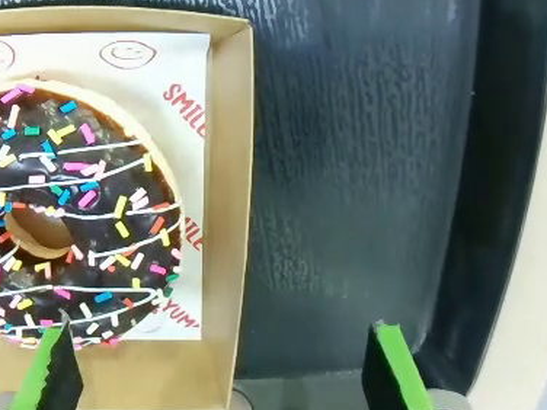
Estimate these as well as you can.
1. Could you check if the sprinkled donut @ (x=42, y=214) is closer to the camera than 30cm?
Yes
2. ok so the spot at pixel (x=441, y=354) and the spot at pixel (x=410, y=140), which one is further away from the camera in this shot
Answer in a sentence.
The spot at pixel (x=441, y=354) sits farther back.
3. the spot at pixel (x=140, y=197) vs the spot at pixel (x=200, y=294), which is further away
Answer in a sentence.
The spot at pixel (x=200, y=294) is farther.
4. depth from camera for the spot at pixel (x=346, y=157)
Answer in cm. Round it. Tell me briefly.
Depth: 19cm.
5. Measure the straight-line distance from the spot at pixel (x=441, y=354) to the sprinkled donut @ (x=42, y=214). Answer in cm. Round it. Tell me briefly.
approx 19cm
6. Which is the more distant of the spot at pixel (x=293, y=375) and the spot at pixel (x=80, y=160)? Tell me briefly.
The spot at pixel (x=293, y=375).
